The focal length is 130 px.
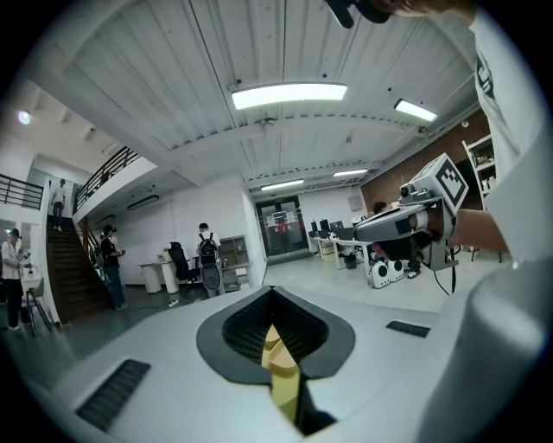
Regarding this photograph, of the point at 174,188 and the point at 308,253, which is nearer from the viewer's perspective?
the point at 174,188

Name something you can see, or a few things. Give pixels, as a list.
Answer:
- glass doors (278, 227)

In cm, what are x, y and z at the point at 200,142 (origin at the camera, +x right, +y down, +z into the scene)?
(-113.5, -123.2, 167.8)

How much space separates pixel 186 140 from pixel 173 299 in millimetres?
2834

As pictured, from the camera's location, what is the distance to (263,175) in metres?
3.53

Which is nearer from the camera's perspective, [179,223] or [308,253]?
[179,223]

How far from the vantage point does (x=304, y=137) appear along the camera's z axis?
2282 millimetres

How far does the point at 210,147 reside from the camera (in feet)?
5.72

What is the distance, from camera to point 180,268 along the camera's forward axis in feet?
7.23

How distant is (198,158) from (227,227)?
1549mm

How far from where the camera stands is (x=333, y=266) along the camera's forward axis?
3.25 meters

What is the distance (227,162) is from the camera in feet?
8.42

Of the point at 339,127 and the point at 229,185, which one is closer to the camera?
the point at 339,127

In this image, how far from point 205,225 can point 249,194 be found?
6.045ft

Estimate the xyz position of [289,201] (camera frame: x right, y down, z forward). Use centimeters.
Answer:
(57.4, -81.0, 502.6)

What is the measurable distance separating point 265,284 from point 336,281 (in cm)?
164.0

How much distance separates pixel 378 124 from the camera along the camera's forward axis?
1736mm

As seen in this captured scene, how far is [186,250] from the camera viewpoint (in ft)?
9.09
